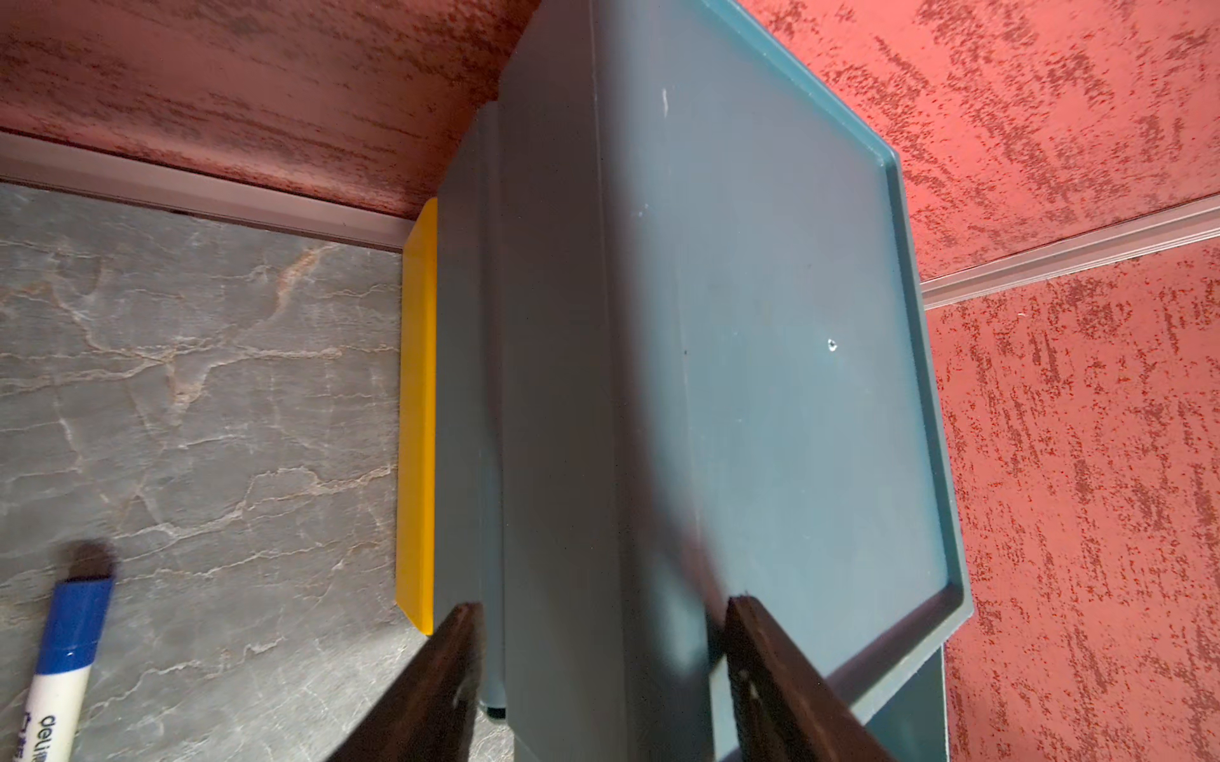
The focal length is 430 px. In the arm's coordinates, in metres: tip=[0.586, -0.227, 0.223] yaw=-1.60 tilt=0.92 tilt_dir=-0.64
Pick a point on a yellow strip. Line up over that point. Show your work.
Yellow strip: at (417, 382)
Going straight down, the gripper lands at: (605, 620)
Gap right in the image ≈ -0.008 m
Gap up in the image ≈ 0.079 m
Image right, in the arm's axes = (cos(yaw), sin(yaw)) = (cos(-1.60), sin(-1.60)) = (-0.029, -1.000)
Image up, in the arm's axes = (-sin(yaw), cos(yaw)) = (1.000, -0.029)
Move = gap right × image right + gap up × image up = -0.008 × (-0.029, -1.000) + 0.079 × (1.000, -0.029) = (0.079, 0.006) m
Goal = tip + move = (0.586, -0.227) + (0.079, 0.006) = (0.665, -0.221) m
Length of the move = √(0.079² + 0.006²) = 0.079 m
Lined up to begin with (within 0.02 m)? 0.079 ≥ 0.02, so no
